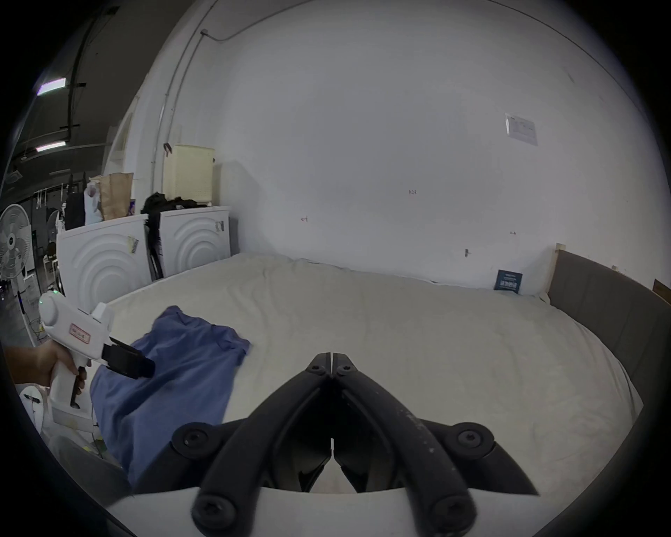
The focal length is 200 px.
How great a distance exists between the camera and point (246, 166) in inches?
51.17

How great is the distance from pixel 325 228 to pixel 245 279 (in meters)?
0.578

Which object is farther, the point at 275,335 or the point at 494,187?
the point at 494,187

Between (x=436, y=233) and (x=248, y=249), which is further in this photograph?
(x=248, y=249)

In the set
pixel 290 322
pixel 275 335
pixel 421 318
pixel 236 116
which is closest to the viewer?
pixel 275 335

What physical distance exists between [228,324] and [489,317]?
87.6cm

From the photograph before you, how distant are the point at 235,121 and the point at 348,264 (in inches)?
60.38

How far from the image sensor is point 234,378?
1.077ft

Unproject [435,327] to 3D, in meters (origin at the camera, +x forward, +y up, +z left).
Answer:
(0.541, -0.177, -0.305)

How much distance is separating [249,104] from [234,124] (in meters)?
0.218

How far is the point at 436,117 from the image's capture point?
78.4 cm

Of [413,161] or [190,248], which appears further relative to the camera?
[190,248]

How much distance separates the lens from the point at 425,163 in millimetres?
889

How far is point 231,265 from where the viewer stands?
1.004m

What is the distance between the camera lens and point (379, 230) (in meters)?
1.073

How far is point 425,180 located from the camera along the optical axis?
3.001 feet

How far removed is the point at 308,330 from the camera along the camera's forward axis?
0.511m

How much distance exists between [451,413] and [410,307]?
0.430 metres

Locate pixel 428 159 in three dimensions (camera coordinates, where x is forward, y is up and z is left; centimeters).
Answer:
(87.6, 58.2, -49.5)

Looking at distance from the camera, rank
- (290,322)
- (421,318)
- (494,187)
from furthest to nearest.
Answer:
(494,187)
(421,318)
(290,322)

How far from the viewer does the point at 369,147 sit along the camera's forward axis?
973mm

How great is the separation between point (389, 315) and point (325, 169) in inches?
36.24

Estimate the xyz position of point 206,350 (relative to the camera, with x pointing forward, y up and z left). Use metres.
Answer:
(0.376, -0.189, 0.302)
